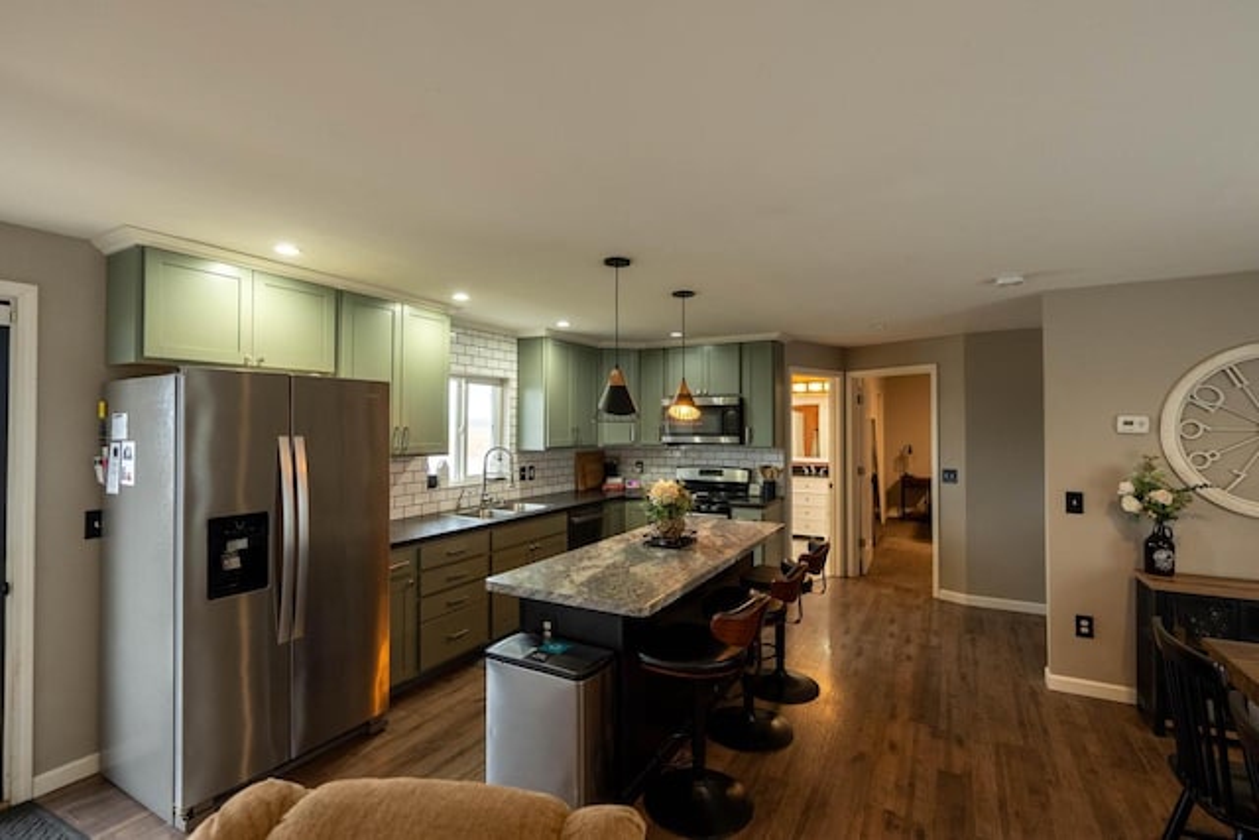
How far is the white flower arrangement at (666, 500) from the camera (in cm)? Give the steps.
Opposite edges: (647, 500), (691, 500)
True span ≈ 24.0 cm
Span in the image = 691 - 647 = 44 px
Focal length ≈ 590 px
Depth = focal length · true span / span in the image = 590 · 24.0 / 44 = 321.8 cm
